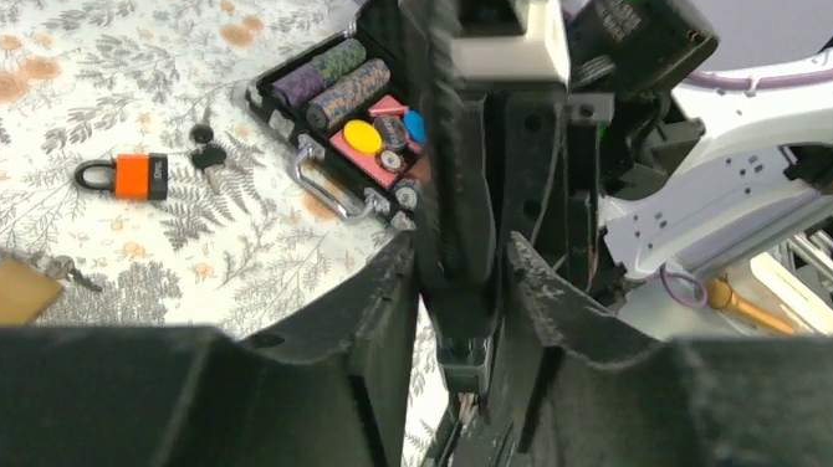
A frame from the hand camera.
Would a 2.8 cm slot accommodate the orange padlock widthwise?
no
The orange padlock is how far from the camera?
48.6 cm
